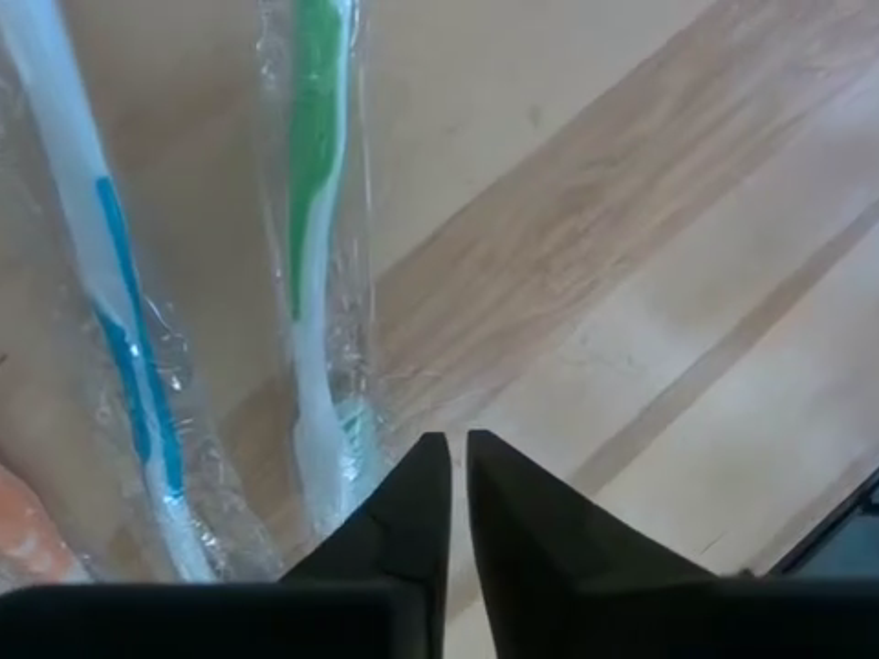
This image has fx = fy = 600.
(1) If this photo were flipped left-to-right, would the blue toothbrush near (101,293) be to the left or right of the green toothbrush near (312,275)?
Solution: right
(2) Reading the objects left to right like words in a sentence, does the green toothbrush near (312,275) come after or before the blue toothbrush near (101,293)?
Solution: after
